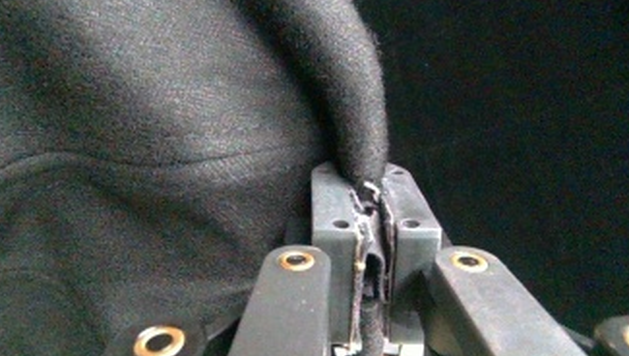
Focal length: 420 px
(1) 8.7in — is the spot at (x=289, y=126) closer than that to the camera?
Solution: yes
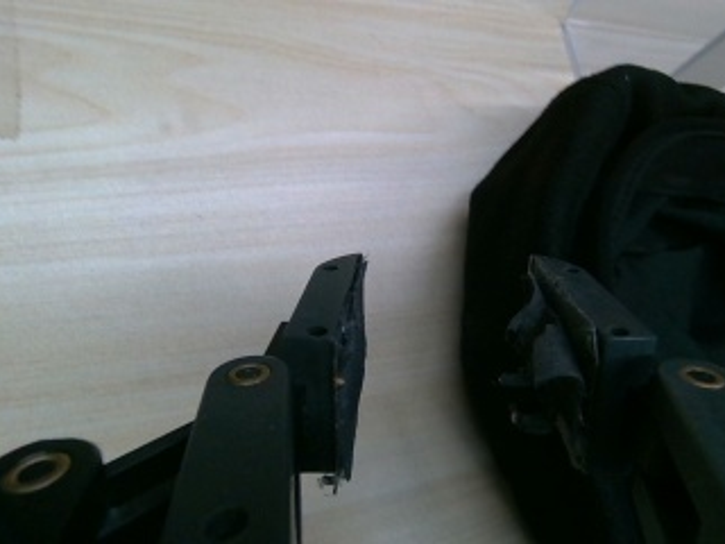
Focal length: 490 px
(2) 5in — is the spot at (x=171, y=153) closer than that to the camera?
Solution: no
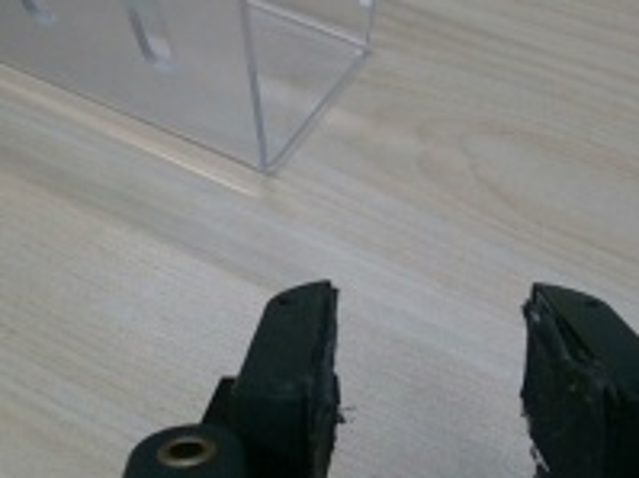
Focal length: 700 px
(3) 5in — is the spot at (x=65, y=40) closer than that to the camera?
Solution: no
